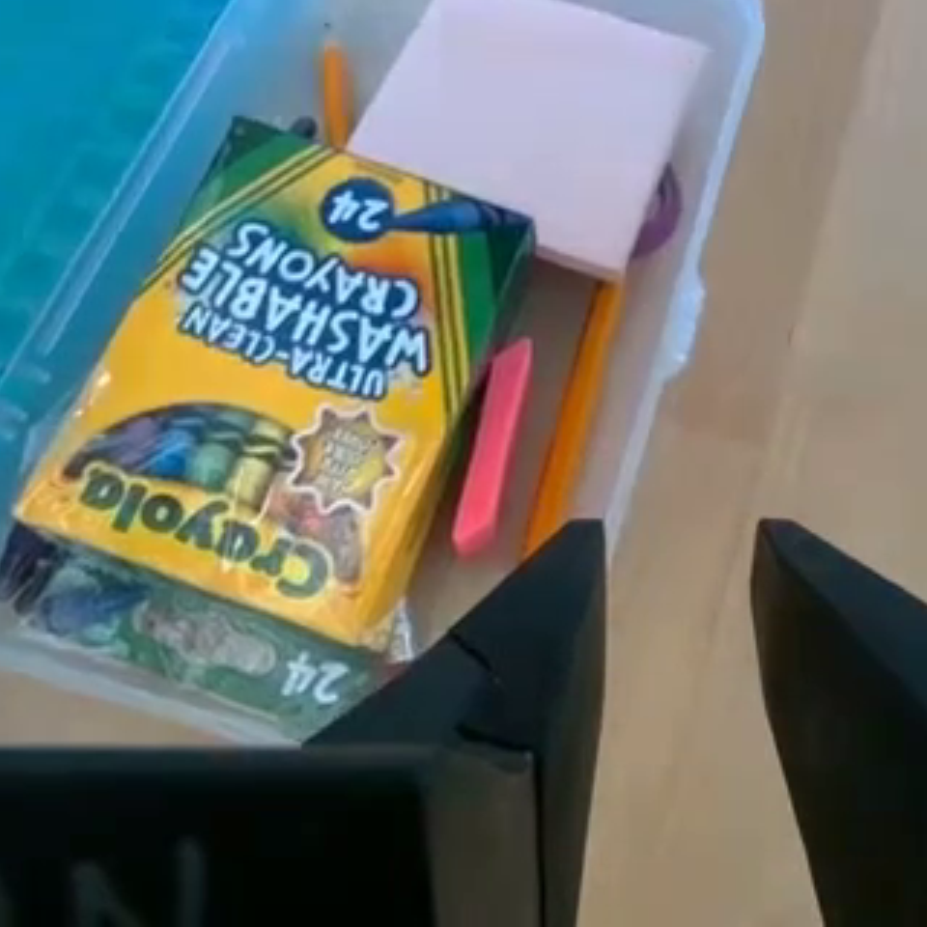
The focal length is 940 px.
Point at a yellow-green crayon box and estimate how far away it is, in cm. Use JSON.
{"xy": [241, 464], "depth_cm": 18.0}
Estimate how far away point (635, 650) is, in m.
0.212
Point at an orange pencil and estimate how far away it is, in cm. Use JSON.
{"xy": [563, 464], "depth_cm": 22.3}
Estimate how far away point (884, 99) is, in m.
0.280
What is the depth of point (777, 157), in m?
0.269
